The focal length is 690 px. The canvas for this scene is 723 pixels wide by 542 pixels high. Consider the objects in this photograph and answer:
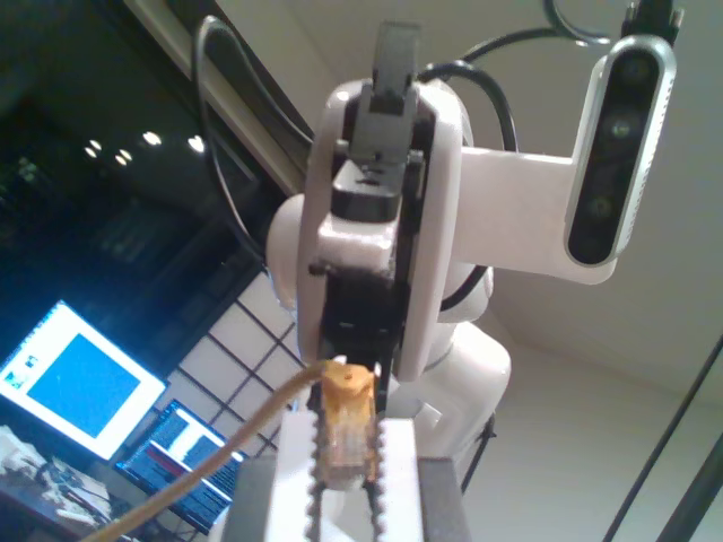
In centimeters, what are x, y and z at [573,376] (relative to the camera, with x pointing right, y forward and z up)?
(93.7, 308.1, -44.6)

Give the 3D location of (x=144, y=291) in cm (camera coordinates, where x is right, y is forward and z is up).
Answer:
(-80.3, 254.0, -5.7)

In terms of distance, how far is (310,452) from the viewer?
0.123m

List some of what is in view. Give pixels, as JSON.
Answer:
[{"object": "clear plug", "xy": [345, 453]}]

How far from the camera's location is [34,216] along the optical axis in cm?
233.6

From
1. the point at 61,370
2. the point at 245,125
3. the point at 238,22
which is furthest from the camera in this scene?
the point at 245,125

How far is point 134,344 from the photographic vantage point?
251.9cm

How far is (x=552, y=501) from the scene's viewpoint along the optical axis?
2681 millimetres

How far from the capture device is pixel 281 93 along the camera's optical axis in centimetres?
242.4

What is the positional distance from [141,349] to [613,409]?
189.9 cm

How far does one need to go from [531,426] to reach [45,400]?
1.939 m

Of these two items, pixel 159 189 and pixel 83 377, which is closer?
pixel 83 377

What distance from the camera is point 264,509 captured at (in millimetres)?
107

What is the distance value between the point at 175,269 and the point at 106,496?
2.802 ft

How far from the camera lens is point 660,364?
107.84 inches

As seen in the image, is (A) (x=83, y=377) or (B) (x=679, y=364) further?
(B) (x=679, y=364)

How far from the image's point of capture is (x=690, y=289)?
2.294 m

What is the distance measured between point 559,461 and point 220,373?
1.397 meters
